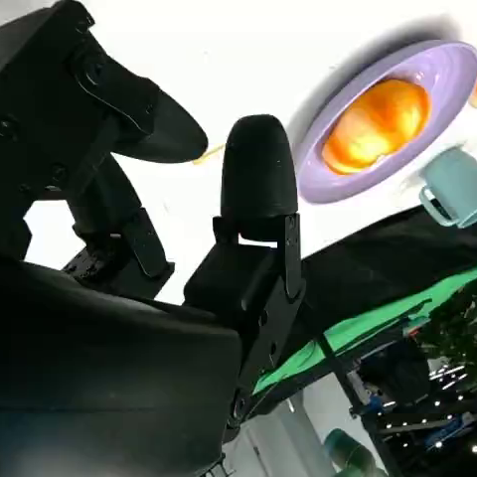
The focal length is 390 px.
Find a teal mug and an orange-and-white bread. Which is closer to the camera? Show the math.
Teal mug: at (464, 193), depth ≈ 52.9 cm
Orange-and-white bread: at (376, 125), depth ≈ 31.7 cm
Comparison: 31.7 < 52.9
Answer: orange-and-white bread
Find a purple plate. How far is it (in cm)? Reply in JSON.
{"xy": [447, 69], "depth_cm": 34.9}
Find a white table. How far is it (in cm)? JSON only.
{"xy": [259, 59], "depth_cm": 24.8}
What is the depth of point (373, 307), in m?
0.95
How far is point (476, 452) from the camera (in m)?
4.78
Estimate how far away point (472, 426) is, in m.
4.84
